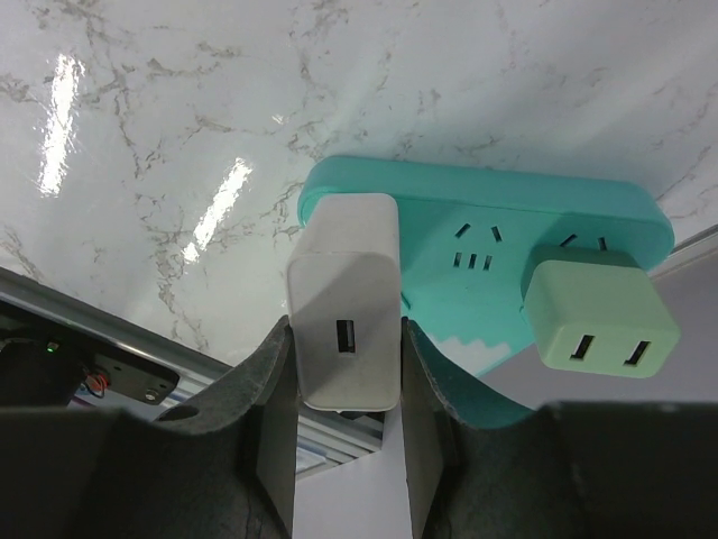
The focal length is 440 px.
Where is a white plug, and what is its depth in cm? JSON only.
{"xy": [344, 281], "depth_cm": 11.7}
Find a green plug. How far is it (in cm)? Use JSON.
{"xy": [600, 320], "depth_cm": 14.3}
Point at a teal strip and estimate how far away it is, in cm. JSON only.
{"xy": [494, 225], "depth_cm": 17.4}
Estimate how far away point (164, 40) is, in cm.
16.8
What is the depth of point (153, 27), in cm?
16.5
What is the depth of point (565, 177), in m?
0.18
